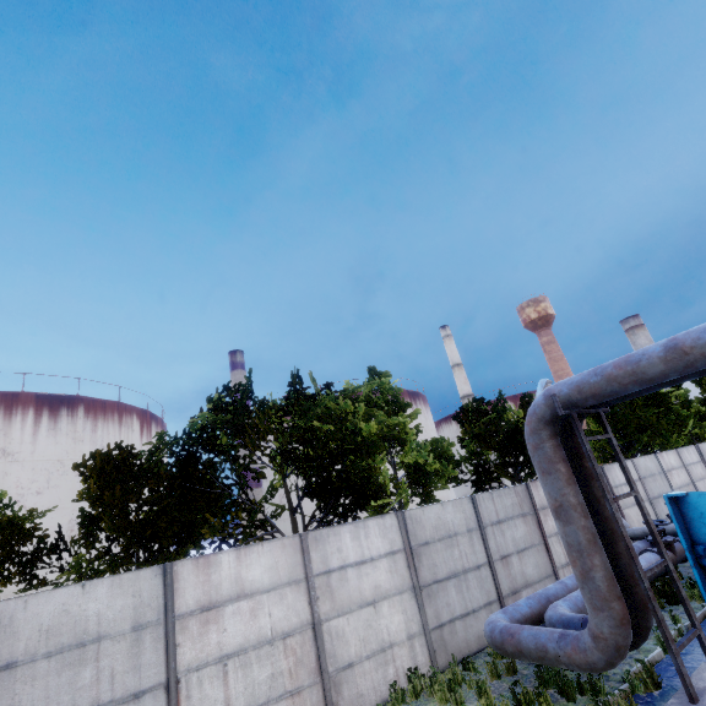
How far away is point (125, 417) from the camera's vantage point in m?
69.4

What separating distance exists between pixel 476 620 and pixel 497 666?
76.2 inches

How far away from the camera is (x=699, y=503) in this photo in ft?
29.9

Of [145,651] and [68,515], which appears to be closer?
[145,651]

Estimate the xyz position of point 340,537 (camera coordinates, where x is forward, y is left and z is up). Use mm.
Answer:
(9386, 326, -4526)

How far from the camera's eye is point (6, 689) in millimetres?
5512

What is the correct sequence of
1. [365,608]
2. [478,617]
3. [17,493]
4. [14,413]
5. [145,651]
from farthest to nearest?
[14,413] → [17,493] → [478,617] → [365,608] → [145,651]

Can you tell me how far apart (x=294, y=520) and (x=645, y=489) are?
16.3 metres

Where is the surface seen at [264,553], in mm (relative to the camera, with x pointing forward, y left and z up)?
(8284, 1931, -4372)

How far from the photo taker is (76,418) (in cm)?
6141

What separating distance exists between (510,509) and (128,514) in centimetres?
1127

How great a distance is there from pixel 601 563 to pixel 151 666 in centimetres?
779

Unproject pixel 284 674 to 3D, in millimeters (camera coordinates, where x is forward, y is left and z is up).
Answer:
(7517, 1353, -6394)

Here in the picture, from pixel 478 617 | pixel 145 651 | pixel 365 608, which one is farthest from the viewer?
pixel 478 617

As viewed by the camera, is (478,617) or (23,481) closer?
(478,617)

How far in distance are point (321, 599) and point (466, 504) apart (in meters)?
5.37

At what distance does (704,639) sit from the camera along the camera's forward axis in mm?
6181

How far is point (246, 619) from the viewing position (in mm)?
7579

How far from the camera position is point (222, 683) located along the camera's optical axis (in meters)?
6.93

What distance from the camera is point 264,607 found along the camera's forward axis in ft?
25.7

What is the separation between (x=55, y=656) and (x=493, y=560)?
10.6 metres

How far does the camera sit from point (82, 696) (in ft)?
19.4
